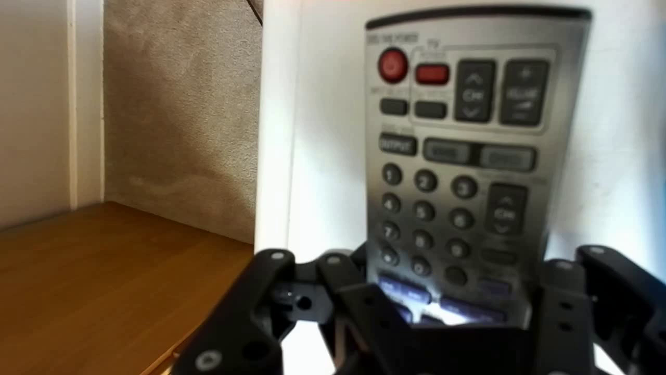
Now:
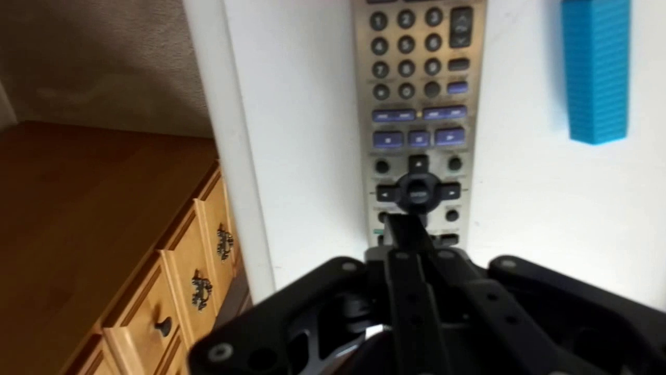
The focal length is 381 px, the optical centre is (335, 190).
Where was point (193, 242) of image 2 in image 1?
hidden
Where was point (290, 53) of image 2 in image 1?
[348, 185]
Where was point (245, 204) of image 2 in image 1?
hidden
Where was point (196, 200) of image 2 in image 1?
hidden
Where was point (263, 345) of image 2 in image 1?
on the gripper
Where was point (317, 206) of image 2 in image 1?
hidden
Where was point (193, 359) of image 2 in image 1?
on the gripper
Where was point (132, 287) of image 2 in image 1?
out of view
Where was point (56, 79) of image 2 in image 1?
[148, 171]
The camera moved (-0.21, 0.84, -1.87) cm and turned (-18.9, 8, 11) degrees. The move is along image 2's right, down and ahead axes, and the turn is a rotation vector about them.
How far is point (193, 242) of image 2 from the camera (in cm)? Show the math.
Same point in image 1: hidden, so can't triangulate
Depth ≈ 75.6 cm
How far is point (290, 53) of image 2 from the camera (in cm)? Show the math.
Same point in image 1: (348, 185)
Lens distortion: small
With the camera's turn undone = (348, 185) rotated by (18.9, -8, -11) degrees = (280, 57)
Disparity in x = 280 - 290 = -10 px
Pixels from centre = 280 - 335 = -55 px
Depth = (focal length · move right - pixels from centre · move ahead) / disparity = (381 · (-0.21) - (-55) · (-1.87)) / (-10) = (-80.01 - 102.85) / (-10) = -182.86 / (-10) = 18.3 cm
